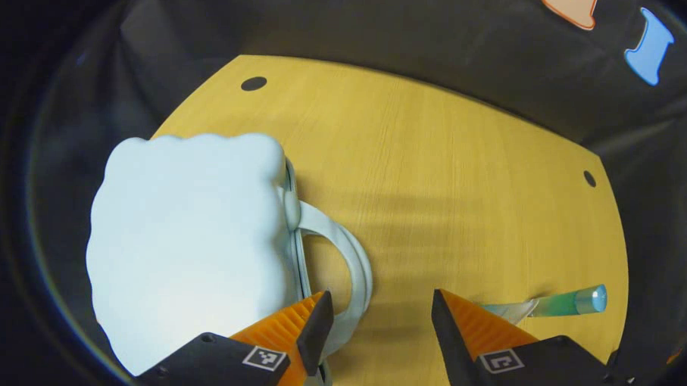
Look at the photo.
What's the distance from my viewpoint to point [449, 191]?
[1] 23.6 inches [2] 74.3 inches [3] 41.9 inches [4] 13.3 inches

[4]

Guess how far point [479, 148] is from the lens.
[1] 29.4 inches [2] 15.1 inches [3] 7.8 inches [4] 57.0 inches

[2]

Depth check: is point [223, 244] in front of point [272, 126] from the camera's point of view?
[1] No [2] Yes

[2]

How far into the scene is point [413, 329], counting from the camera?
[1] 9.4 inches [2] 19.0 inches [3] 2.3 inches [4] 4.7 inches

[1]

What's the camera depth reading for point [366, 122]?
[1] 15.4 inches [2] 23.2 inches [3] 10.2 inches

[1]

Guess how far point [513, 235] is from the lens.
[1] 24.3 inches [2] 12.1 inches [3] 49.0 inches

[2]

